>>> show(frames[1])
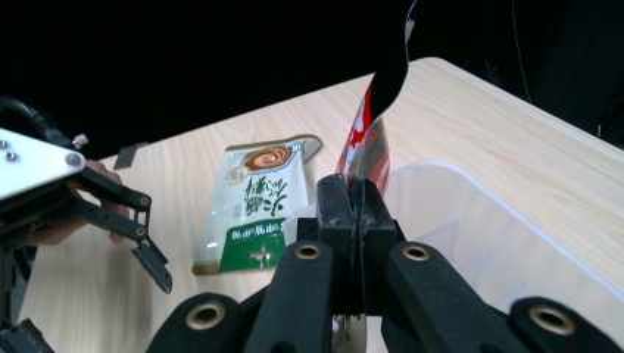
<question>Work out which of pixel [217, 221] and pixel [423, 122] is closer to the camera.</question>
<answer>Pixel [217, 221].</answer>
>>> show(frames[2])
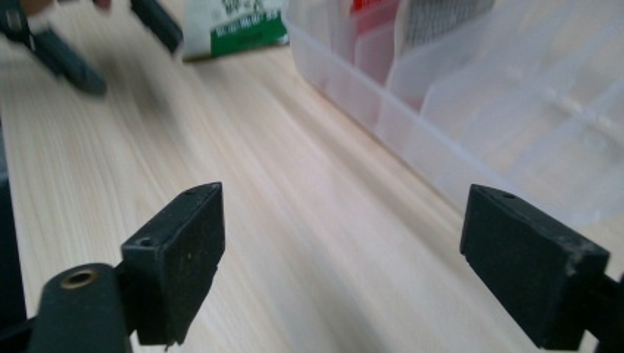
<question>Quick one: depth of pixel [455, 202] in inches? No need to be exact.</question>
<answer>7 inches.</answer>
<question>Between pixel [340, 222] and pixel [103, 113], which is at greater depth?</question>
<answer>Pixel [103, 113].</answer>
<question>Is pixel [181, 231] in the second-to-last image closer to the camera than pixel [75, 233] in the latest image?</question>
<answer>No.</answer>
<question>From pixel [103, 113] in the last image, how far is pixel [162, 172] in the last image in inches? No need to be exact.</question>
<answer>4 inches.</answer>
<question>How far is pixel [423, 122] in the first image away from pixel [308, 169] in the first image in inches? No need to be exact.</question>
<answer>6 inches.</answer>
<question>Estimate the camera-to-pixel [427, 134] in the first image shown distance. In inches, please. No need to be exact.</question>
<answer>15 inches.</answer>
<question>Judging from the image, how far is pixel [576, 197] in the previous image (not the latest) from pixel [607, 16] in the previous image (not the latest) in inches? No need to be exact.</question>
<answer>37 inches.</answer>
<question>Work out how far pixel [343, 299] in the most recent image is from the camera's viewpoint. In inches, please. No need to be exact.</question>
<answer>6 inches.</answer>
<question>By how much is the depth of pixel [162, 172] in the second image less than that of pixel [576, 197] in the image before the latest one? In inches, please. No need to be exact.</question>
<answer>3 inches.</answer>
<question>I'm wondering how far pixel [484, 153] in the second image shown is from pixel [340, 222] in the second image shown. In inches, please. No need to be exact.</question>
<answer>4 inches.</answer>
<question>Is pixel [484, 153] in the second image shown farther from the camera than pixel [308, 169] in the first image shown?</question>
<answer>No.</answer>
